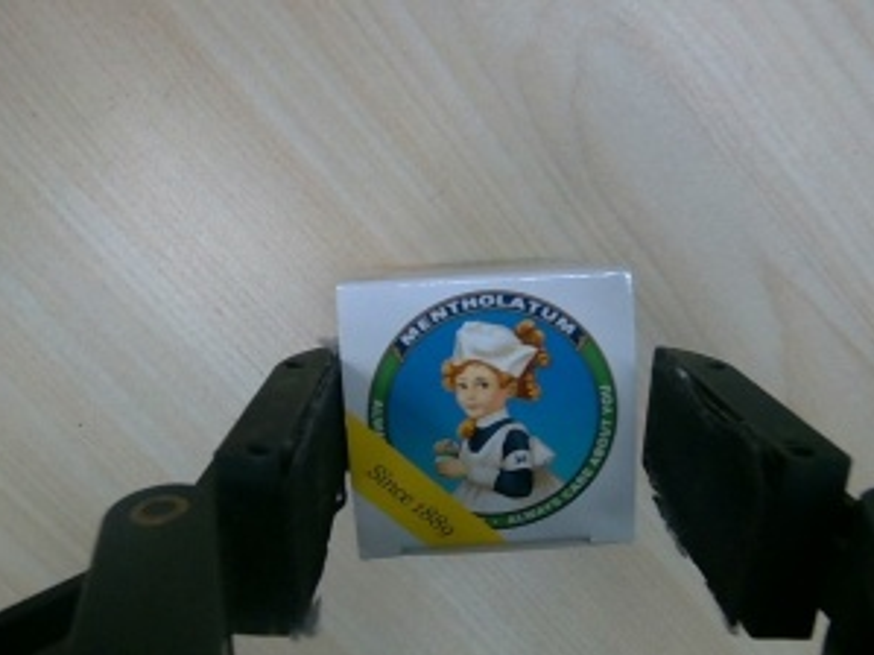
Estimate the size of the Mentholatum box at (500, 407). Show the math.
Real size ≈ 4.1 cm
Edges: (347, 418), (636, 398)
Apparent size = √((636 − 347)² + (418 − 398)²) = 290 px
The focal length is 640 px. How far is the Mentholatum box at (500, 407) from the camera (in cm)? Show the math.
Depth = focal length × real size ÷ apparent size = 640 × 4.1 ÷ 290 = 9.0 cm
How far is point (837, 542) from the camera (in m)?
0.069
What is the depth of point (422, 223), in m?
0.155
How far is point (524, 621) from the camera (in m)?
0.174
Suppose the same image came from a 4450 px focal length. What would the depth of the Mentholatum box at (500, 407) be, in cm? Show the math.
Depth = focal length × real size ÷ apparent size = 4450 × 4.1 ÷ 290 = 62.9 cm
